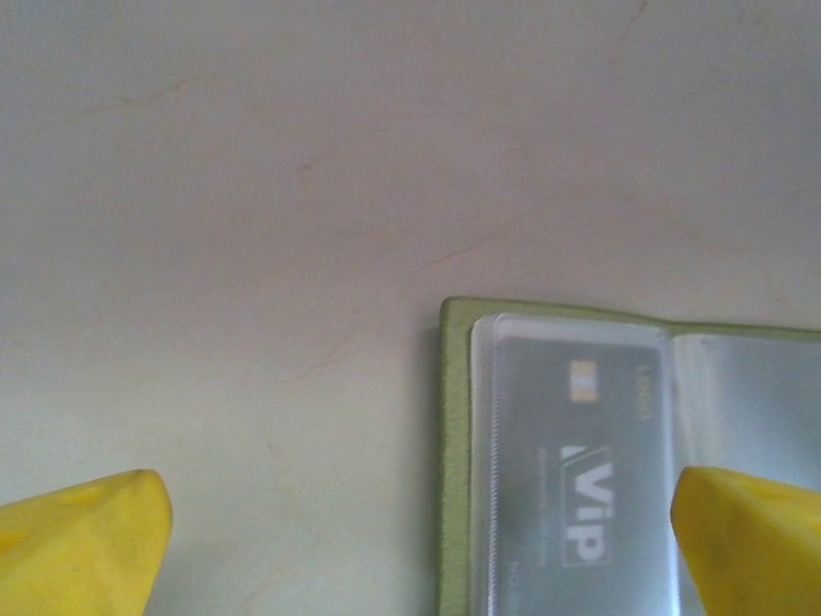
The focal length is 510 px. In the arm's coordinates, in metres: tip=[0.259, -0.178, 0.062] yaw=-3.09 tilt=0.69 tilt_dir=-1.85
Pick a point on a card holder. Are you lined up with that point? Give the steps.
Card holder: at (447, 462)
Going straight down, the gripper lands at: (375, 467)
Error right in the picture ≈ 0.017 m
Error up in the picture ≈ 0.001 m
Picture right, in the arm's axes = (cos(yaw), sin(yaw)) = (cos(-3.09), sin(-3.09)) = (-0.999, -0.052)
Picture up, in the arm's axes = (-sin(yaw), cos(yaw)) = (0.052, -0.999)
Move = error right × picture right + error up × picture up = 0.017 × (-0.999, -0.052) + 0.001 × (0.052, -0.999) = (-0.017, -0.002) m
Goal = tip + move = (0.259, -0.178) + (-0.017, -0.002) = (0.242, -0.180) m
Distance to move = √((-0.017)² + (-0.002)²) = 0.017 m
Lined up (within 0.02 m)? 0.017 < 0.02, so yes
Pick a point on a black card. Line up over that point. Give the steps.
Black card: at (584, 501)
Going straight down, the gripper lands at: (375, 467)
Error right in the picture ≈ 0.056 m
Error up in the picture ≈ -0.010 m
Picture right, in the arm's axes = (cos(yaw), sin(yaw)) = (cos(-3.09), sin(-3.09)) = (-0.999, -0.052)
Picture up, in the arm's axes = (-sin(yaw), cos(yaw)) = (0.052, -0.999)
Move = error right × picture right + error up × picture up = 0.056 × (-0.999, -0.052) + (-0.010) × (0.052, -0.999) = (-0.056, 0.007) m
Goal = tip + move = (0.259, -0.178) + (-0.056, 0.007) = (0.203, -0.171) m
Distance to move = √((-0.056)² + 0.007²) = 0.056 m
Lined up to begin with (within 0.02 m)? 0.056 ≥ 0.02, so no
